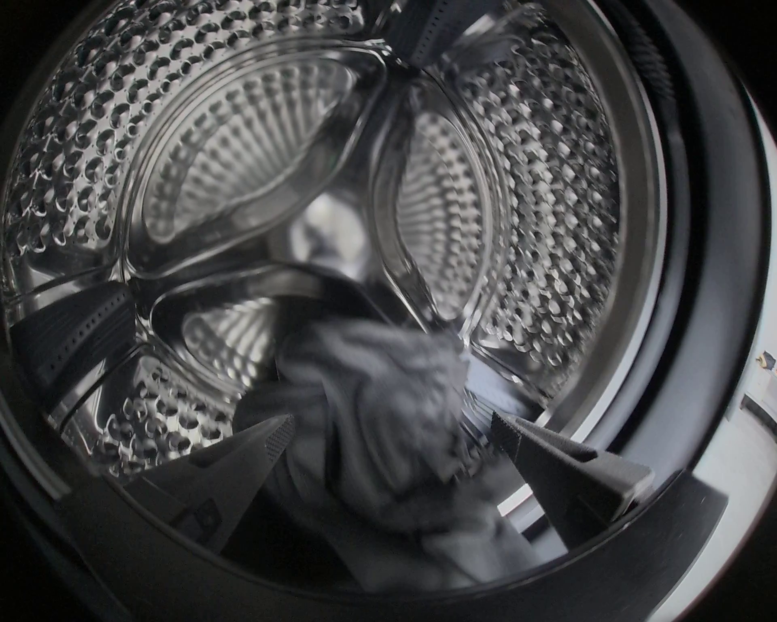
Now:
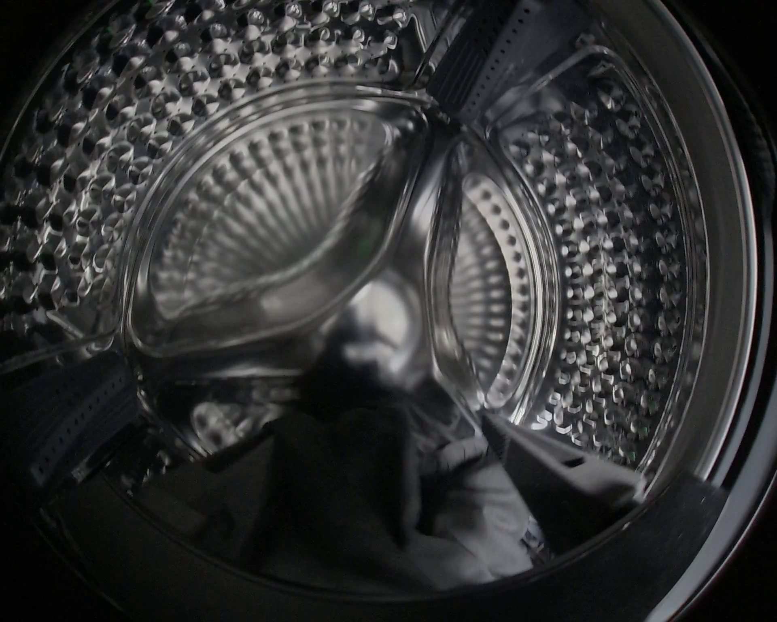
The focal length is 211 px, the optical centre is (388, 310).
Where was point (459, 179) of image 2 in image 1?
[411, 116]
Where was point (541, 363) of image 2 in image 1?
[494, 283]
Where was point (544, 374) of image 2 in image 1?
[499, 294]
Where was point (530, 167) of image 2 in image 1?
[481, 107]
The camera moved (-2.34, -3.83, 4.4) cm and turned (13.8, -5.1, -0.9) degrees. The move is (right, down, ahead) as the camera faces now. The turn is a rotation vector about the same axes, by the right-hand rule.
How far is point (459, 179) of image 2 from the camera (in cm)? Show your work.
Match in image 1: (411, 116)
Lens distortion: too large to triangulate
Depth by eye ≈ 18.7 cm
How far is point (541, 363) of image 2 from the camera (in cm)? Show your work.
Match in image 1: (494, 283)
Lens distortion: too large to triangulate
Depth by eye ≈ 23.9 cm
